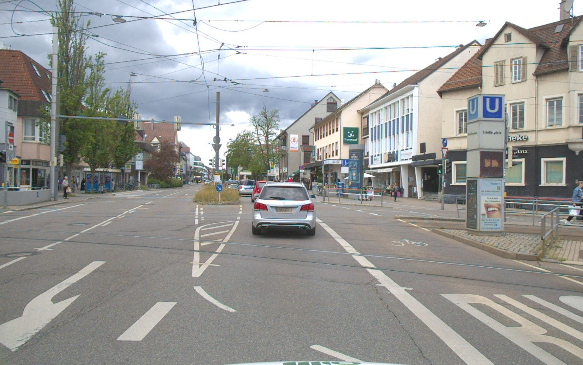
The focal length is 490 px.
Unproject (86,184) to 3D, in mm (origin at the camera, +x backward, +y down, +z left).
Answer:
(-60794, 632, 26040)

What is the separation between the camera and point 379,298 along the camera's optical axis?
6764 mm

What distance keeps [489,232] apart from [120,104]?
190 ft

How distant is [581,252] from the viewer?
37.5ft

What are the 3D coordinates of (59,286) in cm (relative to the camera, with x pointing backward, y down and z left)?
(-726, 150, 351)

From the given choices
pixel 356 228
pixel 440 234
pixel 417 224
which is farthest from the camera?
pixel 417 224

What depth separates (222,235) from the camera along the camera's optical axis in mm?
14191

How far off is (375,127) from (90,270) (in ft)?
167

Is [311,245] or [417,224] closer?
[311,245]

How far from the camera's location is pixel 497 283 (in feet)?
26.2

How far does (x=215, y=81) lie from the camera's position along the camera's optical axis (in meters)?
20.5

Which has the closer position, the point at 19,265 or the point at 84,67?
the point at 19,265

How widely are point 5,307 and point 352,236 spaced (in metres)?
9.69

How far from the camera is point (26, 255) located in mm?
10560

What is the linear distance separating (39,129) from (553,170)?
4597 cm

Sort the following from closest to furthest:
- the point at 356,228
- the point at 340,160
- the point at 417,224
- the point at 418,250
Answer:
the point at 418,250 → the point at 356,228 → the point at 417,224 → the point at 340,160

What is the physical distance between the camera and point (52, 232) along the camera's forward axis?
15.0 meters

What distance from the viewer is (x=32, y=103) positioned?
159 ft

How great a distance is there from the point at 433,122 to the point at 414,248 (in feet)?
117

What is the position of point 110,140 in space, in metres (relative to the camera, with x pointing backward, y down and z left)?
(-51.51, -3.94, 19.54)

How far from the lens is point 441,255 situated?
11.1m

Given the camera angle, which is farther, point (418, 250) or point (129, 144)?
point (129, 144)

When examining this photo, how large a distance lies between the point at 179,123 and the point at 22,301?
3173cm
